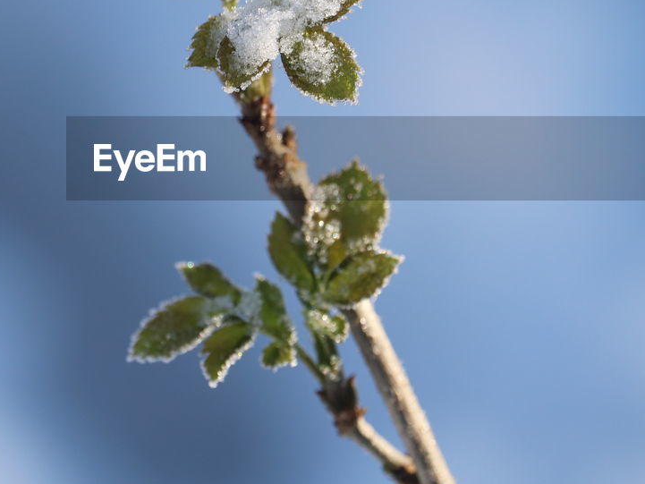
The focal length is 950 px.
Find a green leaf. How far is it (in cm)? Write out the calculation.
Position in the image: (347, 213)
Edge pixels: (327, 265), (364, 167)
Apparent size = √((364 − 327)² + (265 − 167)²) = 105 px
Actual size ≈ 1.1 cm
Depth = focal length × actual size / apparent size = 950 × 1.1 / 105 = 10.0 cm
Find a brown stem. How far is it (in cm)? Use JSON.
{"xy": [369, 344], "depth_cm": 10.0}
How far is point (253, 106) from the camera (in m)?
0.10
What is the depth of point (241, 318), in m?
0.10
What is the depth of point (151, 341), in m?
0.10
